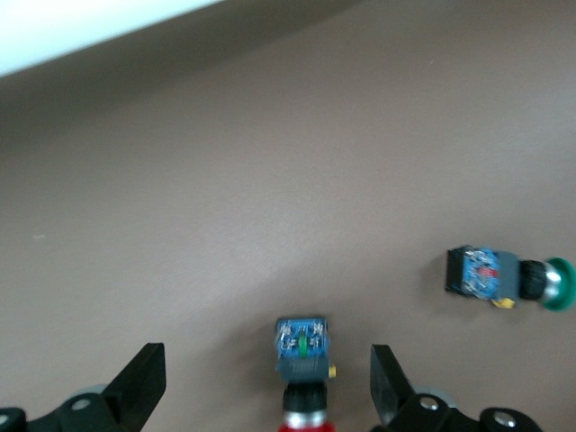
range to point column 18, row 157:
27.6 cm
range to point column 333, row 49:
30.3 cm
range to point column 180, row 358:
25.3 cm
